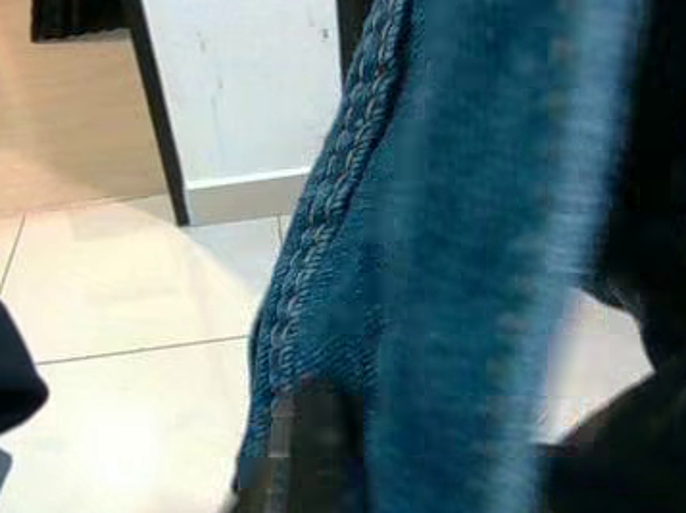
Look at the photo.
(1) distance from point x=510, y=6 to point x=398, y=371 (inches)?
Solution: Around 1.3 inches.
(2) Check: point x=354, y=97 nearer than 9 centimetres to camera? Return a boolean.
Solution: False
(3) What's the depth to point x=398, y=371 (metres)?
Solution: Around 0.069 metres.
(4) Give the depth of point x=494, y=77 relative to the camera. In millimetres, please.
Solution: Around 66 millimetres.
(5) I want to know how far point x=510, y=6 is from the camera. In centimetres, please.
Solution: Around 6.6 centimetres.
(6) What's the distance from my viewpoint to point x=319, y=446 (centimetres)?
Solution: Around 7.4 centimetres.
